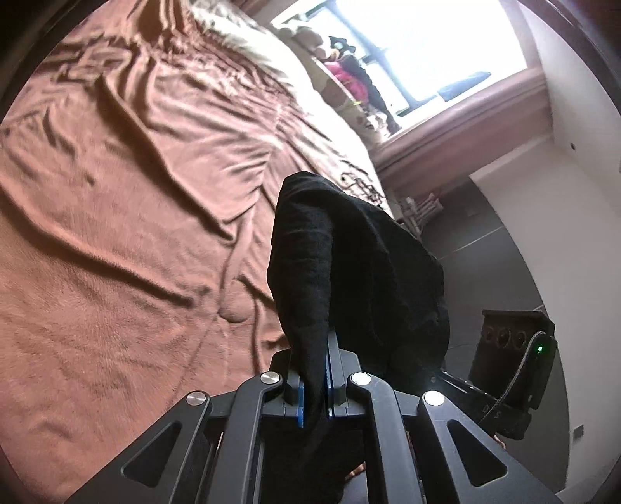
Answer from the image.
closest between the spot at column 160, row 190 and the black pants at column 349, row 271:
The black pants at column 349, row 271.
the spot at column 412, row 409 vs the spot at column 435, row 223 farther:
The spot at column 435, row 223.
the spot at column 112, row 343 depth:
13.3 cm.
